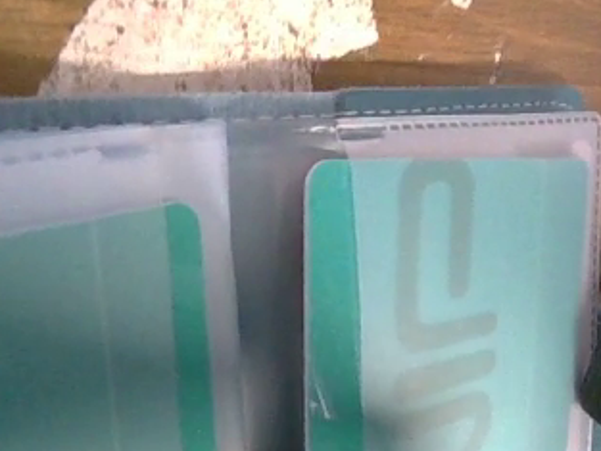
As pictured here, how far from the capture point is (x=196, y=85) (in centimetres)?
8.6

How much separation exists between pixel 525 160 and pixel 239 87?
0.140ft

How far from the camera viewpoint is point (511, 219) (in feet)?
0.343

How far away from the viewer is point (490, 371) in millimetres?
105

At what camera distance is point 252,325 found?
0.083 meters

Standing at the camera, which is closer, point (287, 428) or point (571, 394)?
point (287, 428)

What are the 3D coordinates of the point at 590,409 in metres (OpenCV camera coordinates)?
(0.047, 0.030, 0.117)

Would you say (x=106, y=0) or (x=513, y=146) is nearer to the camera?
(x=106, y=0)

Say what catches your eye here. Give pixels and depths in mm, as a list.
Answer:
- teal-green card [454,402]: 100 mm

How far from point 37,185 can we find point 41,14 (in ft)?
0.060

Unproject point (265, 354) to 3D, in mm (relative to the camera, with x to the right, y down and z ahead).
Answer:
(-4, 14, 84)

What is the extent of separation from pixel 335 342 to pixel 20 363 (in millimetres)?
34

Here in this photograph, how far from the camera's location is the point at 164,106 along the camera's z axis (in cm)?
8.4

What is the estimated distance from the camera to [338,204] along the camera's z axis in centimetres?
8.5

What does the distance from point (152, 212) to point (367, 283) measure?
2.8 cm

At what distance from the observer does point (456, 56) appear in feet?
0.370

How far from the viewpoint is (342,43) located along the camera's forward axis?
0.099 m

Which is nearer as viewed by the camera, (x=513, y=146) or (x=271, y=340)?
(x=271, y=340)
